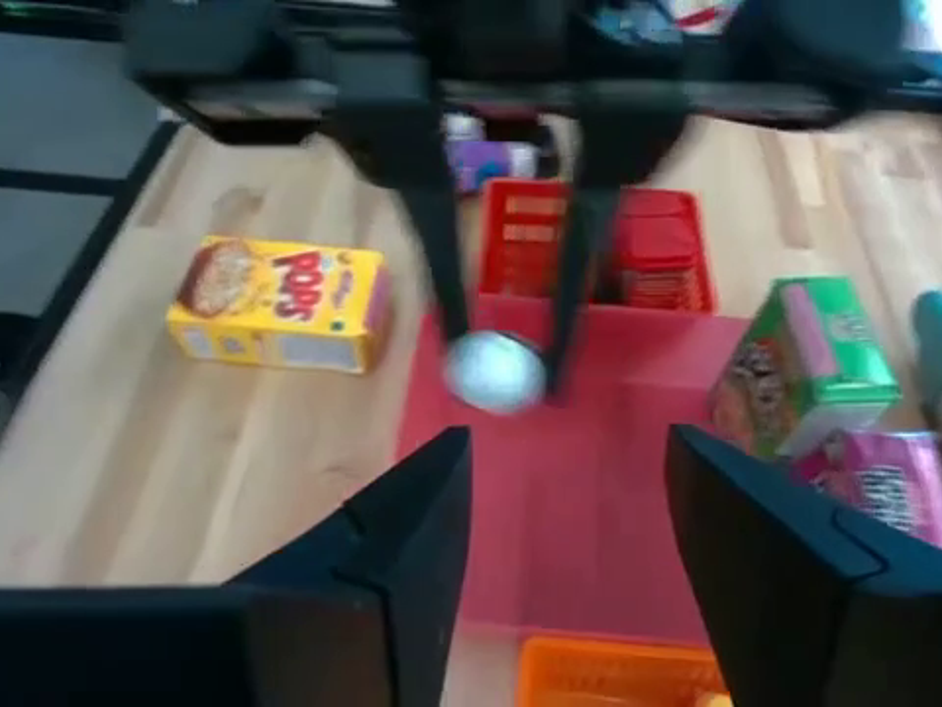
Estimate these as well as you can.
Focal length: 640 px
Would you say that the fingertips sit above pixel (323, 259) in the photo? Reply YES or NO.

NO.

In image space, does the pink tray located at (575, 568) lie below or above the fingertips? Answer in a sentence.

The pink tray located at (575, 568) appears below the fingertips in the image.

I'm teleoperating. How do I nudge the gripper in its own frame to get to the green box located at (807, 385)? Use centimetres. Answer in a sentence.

The fingertips will meet the green box located at (807, 385) after a gripper-frame move of 12.3 cm right, 6.6 cm down and 17.9 cm forward.

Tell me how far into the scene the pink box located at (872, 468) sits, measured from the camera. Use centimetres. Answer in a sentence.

The pink box located at (872, 468) sits 26.3 cm from the camera.

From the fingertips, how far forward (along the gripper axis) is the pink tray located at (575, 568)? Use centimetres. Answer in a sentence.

The forward offset of the pink tray located at (575, 568) from the gripper's fingertips along the gripper's axis is 19.6 cm.

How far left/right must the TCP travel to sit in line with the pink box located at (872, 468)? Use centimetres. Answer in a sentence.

The lateral move that lines the hand up with the pink box located at (872, 468) is 13.4 cm right.

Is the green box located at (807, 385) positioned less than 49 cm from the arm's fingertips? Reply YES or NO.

YES

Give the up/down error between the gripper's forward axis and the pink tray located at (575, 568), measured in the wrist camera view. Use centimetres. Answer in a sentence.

The TCP, moving up or down in the tool frame to center on the pink tray located at (575, 568), needs to go 18.6 cm down.

